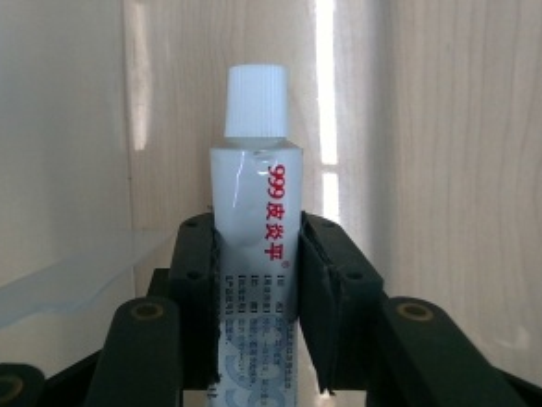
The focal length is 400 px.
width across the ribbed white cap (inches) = 0.5
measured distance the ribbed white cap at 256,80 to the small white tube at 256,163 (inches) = 0.8
